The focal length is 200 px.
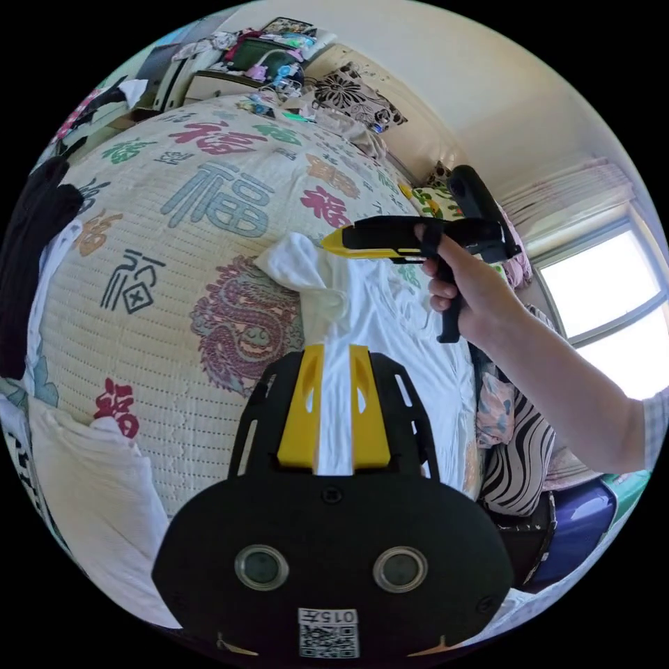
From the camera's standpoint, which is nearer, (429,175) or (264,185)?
(264,185)

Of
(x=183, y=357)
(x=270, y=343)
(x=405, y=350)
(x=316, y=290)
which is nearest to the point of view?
(x=183, y=357)

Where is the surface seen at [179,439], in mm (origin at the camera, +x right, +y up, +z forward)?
(-120, -75, 108)

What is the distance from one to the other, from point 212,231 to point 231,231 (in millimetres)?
22

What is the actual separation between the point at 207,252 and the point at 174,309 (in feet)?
0.224

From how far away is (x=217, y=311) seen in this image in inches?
6.08

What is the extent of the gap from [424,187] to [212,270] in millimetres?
1581

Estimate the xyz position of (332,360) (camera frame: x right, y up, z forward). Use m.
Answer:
(-0.005, -0.021, 0.216)

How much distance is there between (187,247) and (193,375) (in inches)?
4.94

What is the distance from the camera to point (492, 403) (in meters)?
0.511

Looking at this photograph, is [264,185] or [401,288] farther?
[401,288]

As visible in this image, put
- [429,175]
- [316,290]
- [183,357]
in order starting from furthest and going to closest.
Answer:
[429,175] > [316,290] > [183,357]

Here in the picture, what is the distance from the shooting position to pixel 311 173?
32.1 cm

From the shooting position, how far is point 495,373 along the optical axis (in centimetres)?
59.8

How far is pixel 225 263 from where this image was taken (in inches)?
6.65

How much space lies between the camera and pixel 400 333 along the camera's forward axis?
1.039 feet

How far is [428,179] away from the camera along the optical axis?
3.489ft

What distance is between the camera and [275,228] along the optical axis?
0.221 meters

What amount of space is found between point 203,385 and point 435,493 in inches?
6.42

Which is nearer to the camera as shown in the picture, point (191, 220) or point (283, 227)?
point (191, 220)

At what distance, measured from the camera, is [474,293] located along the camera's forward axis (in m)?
0.116

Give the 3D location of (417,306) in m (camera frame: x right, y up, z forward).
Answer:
(0.170, 0.072, 0.388)

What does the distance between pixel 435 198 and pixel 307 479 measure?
4.238ft
